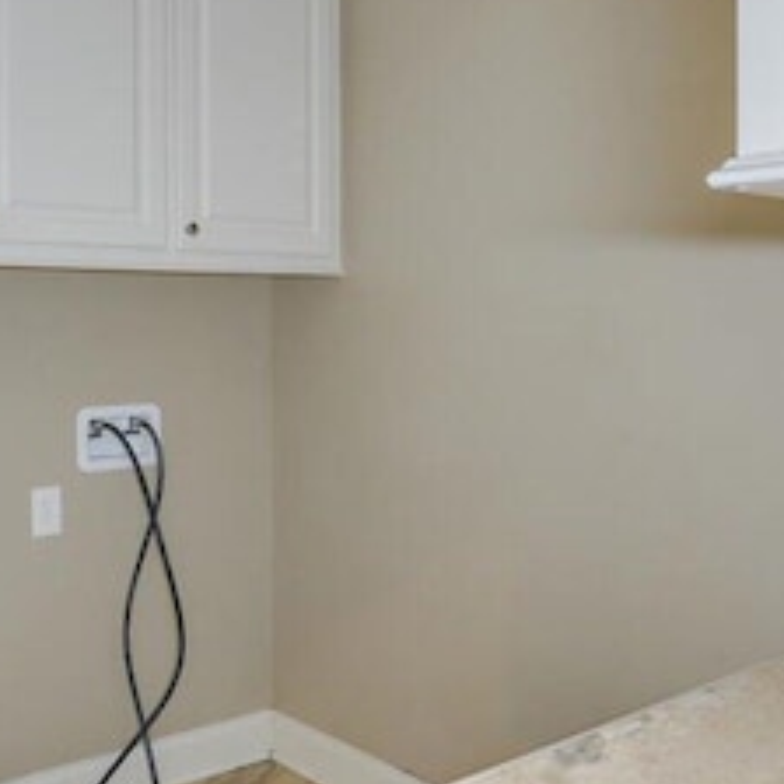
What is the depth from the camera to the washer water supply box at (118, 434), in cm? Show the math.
Opposite edges: (76, 438), (160, 438)
Actual size parallel to the image plane: about 21.9 cm
Size in pixels = 160 - 76 = 84 px
Focal length: about 1050 px
Depth = focal length * actual size / size in pixels = 1050 * 21.9 / 84 = 273.8 cm
